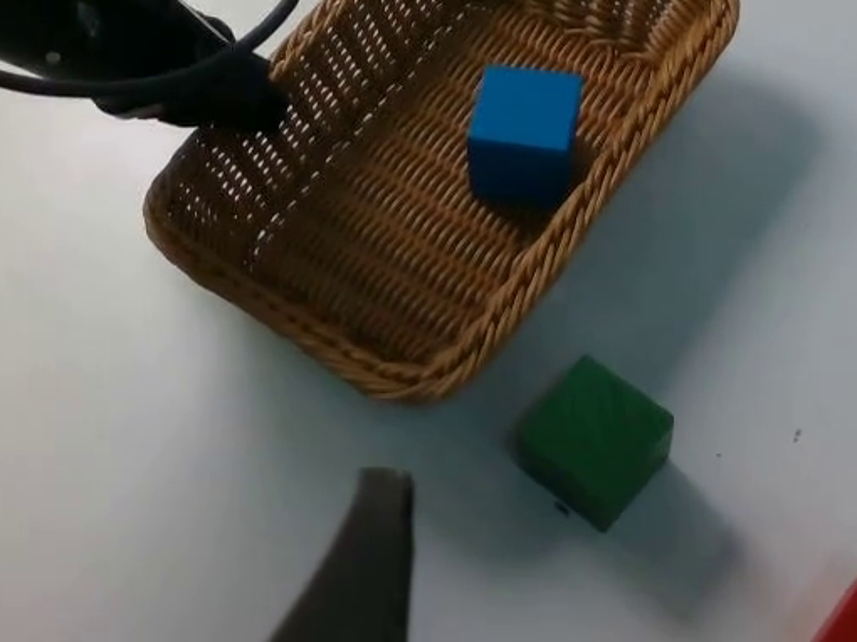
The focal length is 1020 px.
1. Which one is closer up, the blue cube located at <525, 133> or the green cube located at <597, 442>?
green cube
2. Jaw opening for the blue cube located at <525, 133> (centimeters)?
5.2
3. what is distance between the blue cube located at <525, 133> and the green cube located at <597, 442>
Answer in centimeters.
16.0
